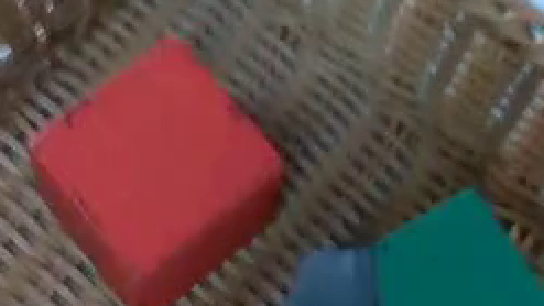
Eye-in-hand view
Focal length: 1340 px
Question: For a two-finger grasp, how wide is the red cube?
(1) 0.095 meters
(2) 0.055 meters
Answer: (2) 0.055 meters

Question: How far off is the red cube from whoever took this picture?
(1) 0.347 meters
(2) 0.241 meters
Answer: (1) 0.347 meters

